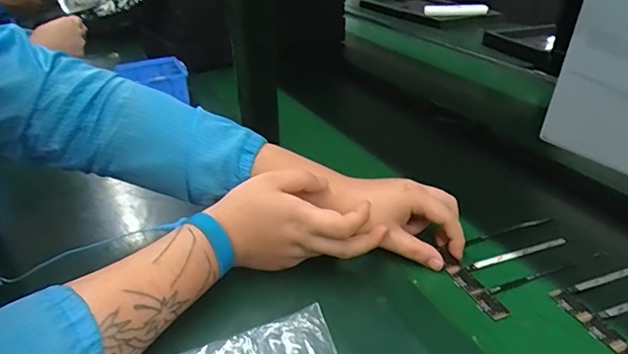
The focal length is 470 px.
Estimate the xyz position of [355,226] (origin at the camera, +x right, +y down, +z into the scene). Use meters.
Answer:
(0.041, 0.048, 0.459)

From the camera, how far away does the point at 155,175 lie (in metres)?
0.554

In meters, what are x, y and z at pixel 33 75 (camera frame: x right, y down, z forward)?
(-0.311, -0.113, 0.523)

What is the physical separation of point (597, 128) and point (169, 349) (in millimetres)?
520

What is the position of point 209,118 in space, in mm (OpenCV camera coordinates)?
(-122, -68, 549)

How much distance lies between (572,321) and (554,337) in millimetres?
30

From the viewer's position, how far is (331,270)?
19.17 inches

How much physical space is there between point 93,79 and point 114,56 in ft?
5.428

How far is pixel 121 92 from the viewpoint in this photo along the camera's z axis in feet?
1.802

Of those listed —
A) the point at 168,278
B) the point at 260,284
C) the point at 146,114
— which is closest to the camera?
the point at 168,278

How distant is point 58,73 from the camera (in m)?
0.538

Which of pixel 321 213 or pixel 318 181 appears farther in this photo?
pixel 318 181

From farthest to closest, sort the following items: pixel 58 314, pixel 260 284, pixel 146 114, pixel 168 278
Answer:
1. pixel 146 114
2. pixel 260 284
3. pixel 168 278
4. pixel 58 314

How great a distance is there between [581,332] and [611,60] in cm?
28.9

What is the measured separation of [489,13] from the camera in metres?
1.676

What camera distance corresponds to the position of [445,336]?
42.0cm

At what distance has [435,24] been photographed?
1.560 m

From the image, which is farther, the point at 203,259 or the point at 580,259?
the point at 580,259

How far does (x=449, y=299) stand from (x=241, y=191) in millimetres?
235

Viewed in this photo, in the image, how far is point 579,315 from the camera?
0.443 meters

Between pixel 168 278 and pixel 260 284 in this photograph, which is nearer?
pixel 168 278

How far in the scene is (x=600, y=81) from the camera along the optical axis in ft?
1.713

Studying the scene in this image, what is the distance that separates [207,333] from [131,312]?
78 millimetres
